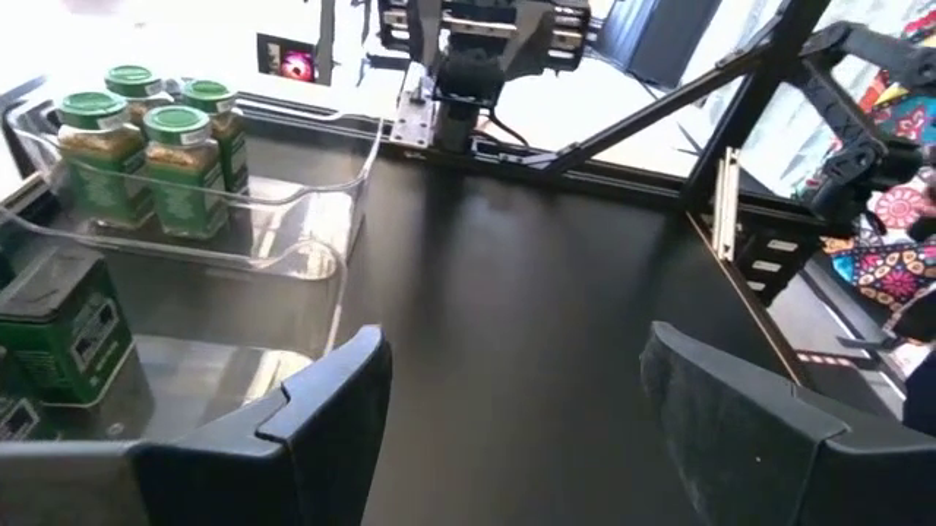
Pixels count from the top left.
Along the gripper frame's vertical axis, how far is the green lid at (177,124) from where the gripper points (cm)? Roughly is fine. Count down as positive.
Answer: -4
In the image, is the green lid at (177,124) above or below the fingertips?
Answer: above
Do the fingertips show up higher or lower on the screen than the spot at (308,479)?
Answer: higher
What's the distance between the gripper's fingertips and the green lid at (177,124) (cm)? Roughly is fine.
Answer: 38
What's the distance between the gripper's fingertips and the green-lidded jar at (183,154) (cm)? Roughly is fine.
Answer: 38
